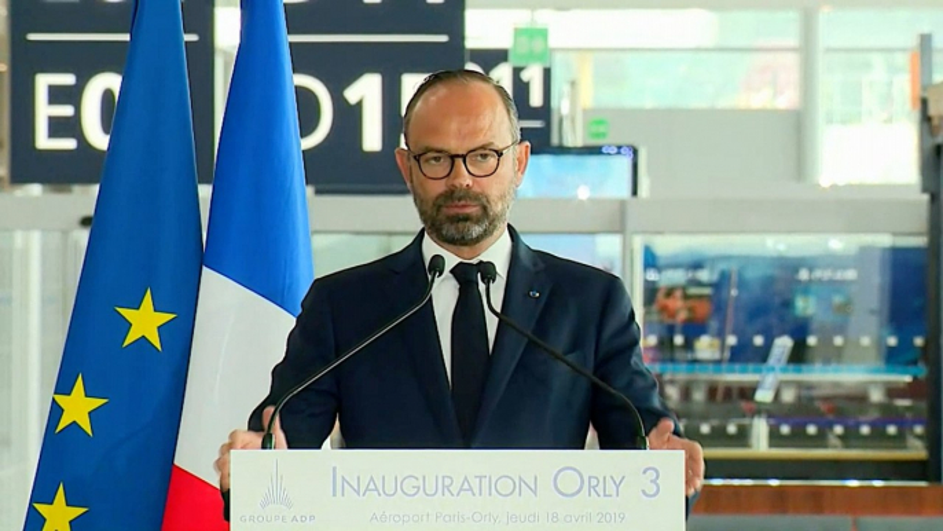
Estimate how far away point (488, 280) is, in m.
5.571
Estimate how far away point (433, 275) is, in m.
5.567
